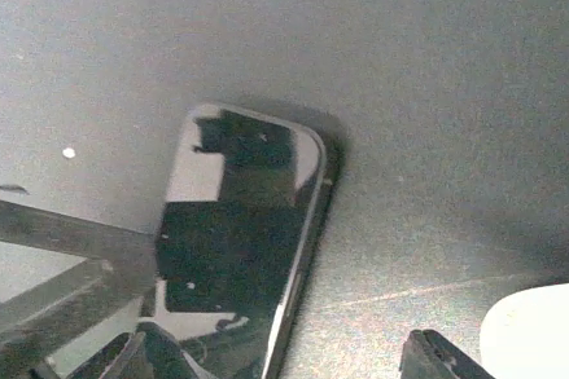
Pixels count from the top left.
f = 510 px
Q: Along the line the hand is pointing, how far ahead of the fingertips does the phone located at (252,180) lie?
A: approximately 98 millimetres
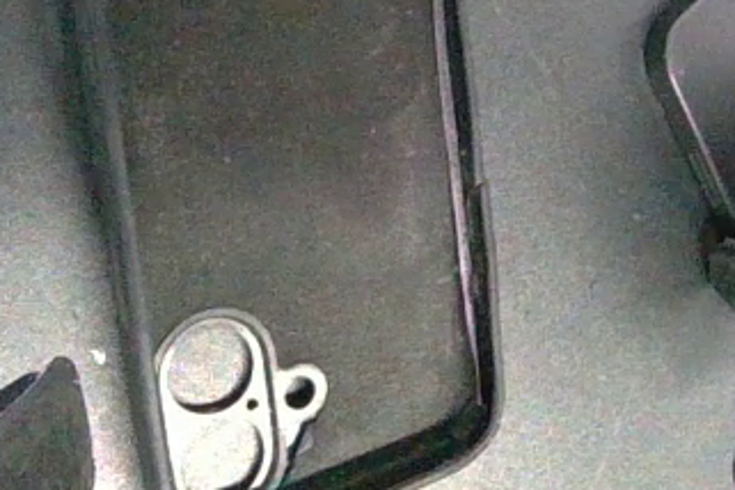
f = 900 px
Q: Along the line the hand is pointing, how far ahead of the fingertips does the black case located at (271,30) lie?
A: approximately 91 millimetres
